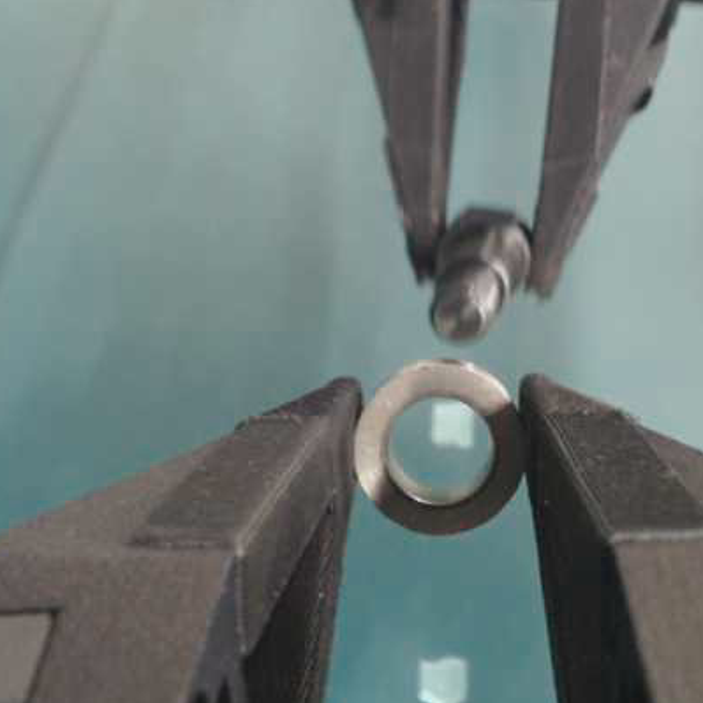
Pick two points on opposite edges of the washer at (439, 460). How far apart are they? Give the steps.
Physical size: about 2.5 cm
Opposite edges: (439, 360), (439, 534)
Apparent size = 534 - 360 = 174 px
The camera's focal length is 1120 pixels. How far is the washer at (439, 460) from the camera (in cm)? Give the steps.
Distance from the camera = focal length * physical size / apparent size = 1120 * 2.5 / 174 = 16.1 cm
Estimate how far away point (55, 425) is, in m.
0.32
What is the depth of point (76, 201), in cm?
36.9
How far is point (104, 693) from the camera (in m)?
0.07
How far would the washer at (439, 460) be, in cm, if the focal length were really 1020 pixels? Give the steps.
Distance from the camera = focal length * physical size / apparent size = 1020 * 2.5 / 174 = 14.7 cm
